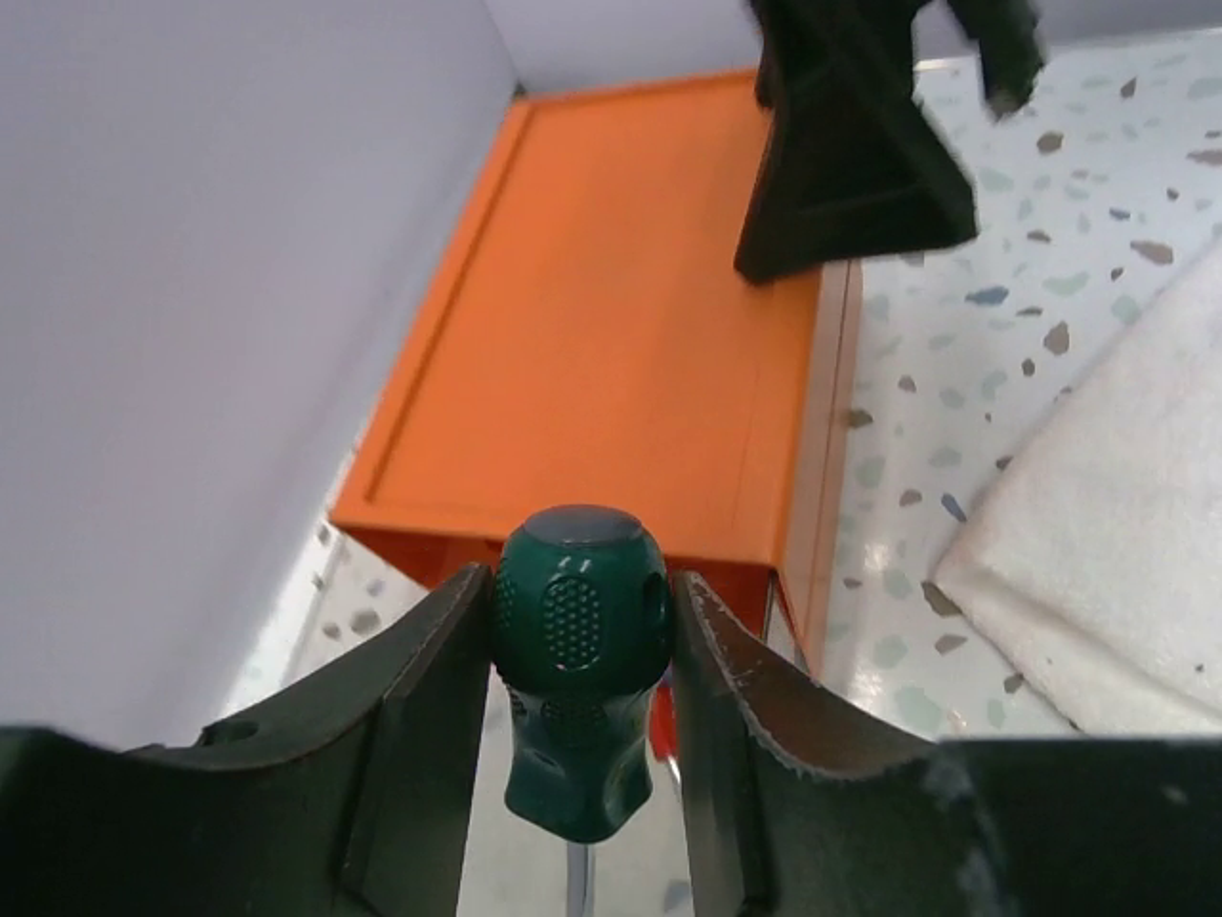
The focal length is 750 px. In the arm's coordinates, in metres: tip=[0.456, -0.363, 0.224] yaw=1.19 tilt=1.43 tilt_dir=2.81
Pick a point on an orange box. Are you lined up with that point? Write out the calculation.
Orange box: at (592, 358)
Spot straight below the gripper: (582, 587)
Gap right in the image ≈ -0.024 m
Gap up in the image ≈ 0.119 m
Image right, in the arm's axes = (cos(yaw), sin(yaw)) = (cos(1.19), sin(1.19)) = (0.372, 0.928)
Image up, in the arm's axes = (-sin(yaw), cos(yaw)) = (-0.928, 0.372)
Move = gap right · image right + gap up · image up = -0.024 · (0.372, 0.928) + 0.119 · (-0.928, 0.372) = (-0.119, 0.022) m
Target = tip + move = (0.456, -0.363) + (-0.119, 0.022) = (0.337, -0.341) m
Length of the move = √((-0.119)² + 0.022²) = 0.121 m
Lined up (within 0.02 m)? 0.121 ≥ 0.02, so no
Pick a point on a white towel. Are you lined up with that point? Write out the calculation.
White towel: at (1083, 568)
Spot straight below the gripper: (582, 587)
Gap right in the image ≈ 0.139 m
Gap up in the image ≈ 0.063 m
Image right, in the arm's axes = (cos(yaw), sin(yaw)) = (cos(1.19), sin(1.19)) = (0.372, 0.928)
Image up, in the arm's axes = (-sin(yaw), cos(yaw)) = (-0.928, 0.372)
Move = gap right · image right + gap up · image up = 0.139 · (0.372, 0.928) + 0.063 · (-0.928, 0.372) = (-0.007, 0.152) m
Target = tip + move = (0.456, -0.363) + (-0.007, 0.152) = (0.449, -0.211) m
Length of the move = √((-0.007)² + 0.152²) = 0.152 m
Lined up (within 0.02 m)? 0.152 ≥ 0.02, so no
